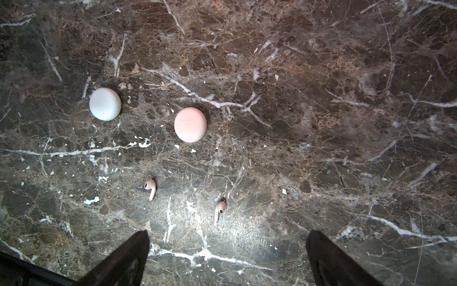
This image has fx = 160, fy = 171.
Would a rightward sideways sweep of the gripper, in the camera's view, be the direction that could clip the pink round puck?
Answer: no
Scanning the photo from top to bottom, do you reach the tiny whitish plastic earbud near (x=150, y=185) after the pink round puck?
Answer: yes
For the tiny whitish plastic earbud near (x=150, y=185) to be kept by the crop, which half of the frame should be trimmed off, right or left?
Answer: right
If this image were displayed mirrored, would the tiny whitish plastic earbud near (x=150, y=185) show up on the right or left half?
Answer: right
